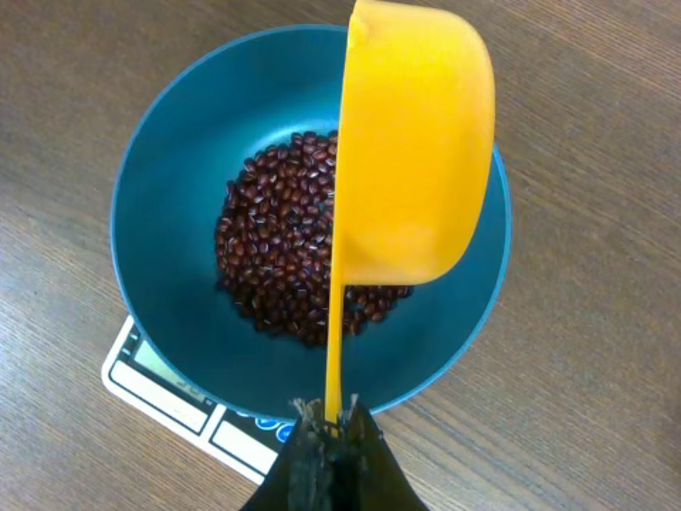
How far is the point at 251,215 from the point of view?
255mm

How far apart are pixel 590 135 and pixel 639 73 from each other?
53mm

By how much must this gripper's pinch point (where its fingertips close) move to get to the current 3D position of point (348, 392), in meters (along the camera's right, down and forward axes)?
(0.003, 0.028, 0.116)

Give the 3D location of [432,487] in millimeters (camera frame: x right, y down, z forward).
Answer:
(56, 142, 280)

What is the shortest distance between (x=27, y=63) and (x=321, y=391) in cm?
30.2

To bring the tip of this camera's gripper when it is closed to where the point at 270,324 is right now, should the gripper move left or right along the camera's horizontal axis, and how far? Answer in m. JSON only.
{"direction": "left", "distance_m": 0.038}

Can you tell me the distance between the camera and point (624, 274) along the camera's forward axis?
0.285 m

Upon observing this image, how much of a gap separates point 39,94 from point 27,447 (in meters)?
0.235

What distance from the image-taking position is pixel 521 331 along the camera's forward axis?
0.935 ft

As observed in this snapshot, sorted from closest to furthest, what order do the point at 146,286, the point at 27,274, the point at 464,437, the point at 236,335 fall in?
the point at 146,286 → the point at 236,335 → the point at 464,437 → the point at 27,274

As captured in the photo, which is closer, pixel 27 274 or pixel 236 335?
pixel 236 335

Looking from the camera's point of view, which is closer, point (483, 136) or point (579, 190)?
point (483, 136)

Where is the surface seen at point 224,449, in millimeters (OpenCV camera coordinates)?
(-68, 115, 272)

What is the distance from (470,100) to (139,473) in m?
0.301

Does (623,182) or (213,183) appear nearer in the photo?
(213,183)

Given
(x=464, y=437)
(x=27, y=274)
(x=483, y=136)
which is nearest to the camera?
(x=483, y=136)

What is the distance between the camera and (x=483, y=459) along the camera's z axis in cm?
28.0

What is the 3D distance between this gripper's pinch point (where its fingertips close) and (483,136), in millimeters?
67

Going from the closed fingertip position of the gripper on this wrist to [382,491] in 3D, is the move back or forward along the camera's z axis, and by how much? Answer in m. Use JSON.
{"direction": "back", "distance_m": 0.036}

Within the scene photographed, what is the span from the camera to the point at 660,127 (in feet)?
0.959

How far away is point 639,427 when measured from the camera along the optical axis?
27.7 centimetres

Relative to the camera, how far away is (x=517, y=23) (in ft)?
0.992

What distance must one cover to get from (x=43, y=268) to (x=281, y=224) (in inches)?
6.81

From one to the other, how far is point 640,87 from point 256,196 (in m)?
0.256

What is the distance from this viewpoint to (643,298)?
0.284 metres

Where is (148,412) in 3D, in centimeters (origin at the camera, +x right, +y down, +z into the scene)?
(-11.6, 9.5, 27.7)

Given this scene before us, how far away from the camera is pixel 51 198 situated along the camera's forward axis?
1.005 feet
